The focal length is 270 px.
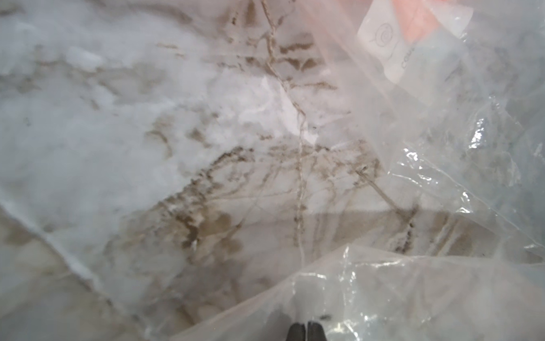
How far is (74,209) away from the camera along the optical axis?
0.10 meters

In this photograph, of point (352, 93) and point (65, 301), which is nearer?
point (65, 301)

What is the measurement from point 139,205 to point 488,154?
16.2 centimetres

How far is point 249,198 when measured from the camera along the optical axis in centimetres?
10.6

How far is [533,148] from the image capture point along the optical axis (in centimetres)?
13.6

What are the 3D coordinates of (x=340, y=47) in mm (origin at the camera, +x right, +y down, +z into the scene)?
(32, -53, 126)

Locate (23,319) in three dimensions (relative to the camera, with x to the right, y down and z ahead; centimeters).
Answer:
(-7.2, 4.1, 8.8)

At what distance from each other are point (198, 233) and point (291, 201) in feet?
0.12

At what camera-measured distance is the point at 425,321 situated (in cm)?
10.6

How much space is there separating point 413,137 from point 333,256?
0.217ft

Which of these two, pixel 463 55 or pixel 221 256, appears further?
pixel 463 55

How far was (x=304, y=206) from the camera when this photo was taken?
0.11 m

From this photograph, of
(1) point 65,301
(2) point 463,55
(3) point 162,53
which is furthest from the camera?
(2) point 463,55

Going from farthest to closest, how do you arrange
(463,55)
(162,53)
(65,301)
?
(463,55)
(162,53)
(65,301)

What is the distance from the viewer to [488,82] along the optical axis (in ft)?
0.46

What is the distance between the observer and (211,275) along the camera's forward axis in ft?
0.32

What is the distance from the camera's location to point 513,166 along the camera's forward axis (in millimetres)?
131

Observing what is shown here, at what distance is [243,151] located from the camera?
10.9 cm

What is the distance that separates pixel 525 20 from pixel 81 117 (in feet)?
0.79

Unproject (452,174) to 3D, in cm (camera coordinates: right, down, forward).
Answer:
(8.9, 0.2, 12.3)

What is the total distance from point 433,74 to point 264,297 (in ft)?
0.42

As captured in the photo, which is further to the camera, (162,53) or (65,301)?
(162,53)
